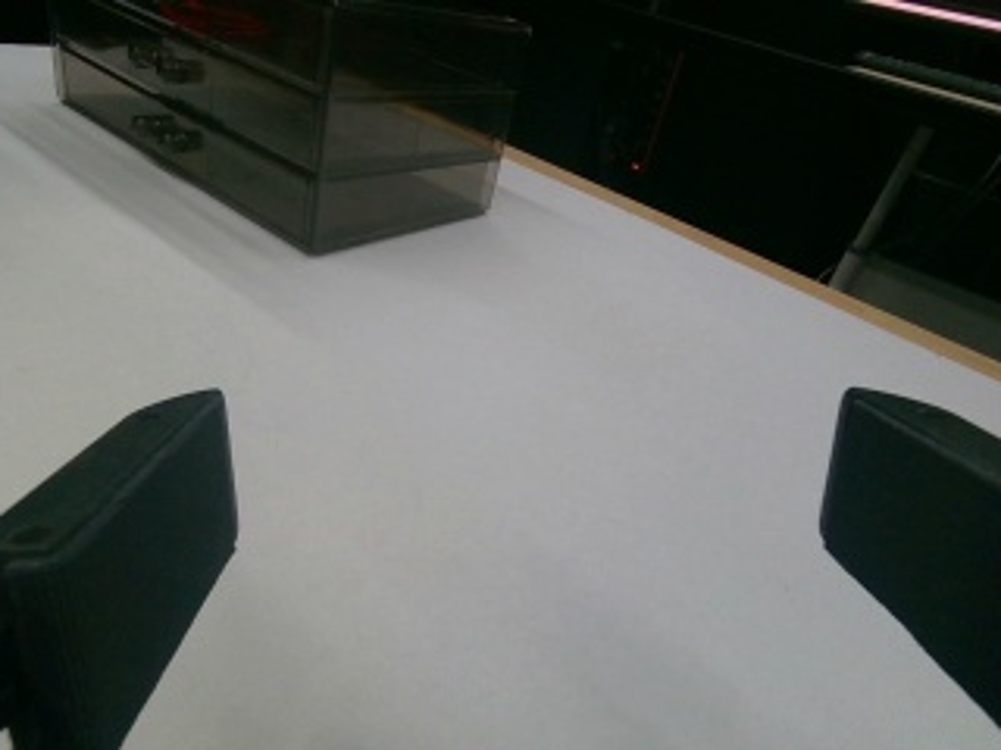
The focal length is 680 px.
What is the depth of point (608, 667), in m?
0.159
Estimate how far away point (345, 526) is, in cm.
17.8
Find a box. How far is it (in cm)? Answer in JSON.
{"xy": [295, 107], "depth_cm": 28.1}
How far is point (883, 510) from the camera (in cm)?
8.6
